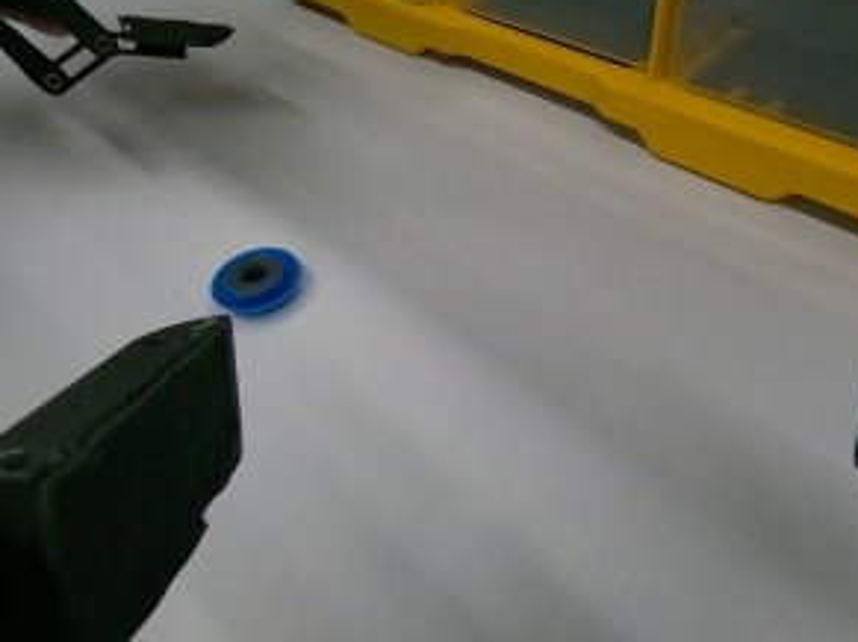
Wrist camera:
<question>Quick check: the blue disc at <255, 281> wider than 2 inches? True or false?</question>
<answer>false</answer>
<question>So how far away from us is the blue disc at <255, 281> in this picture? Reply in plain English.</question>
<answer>From the viewpoint of this photo, the blue disc at <255, 281> is 8.5 inches away.</answer>
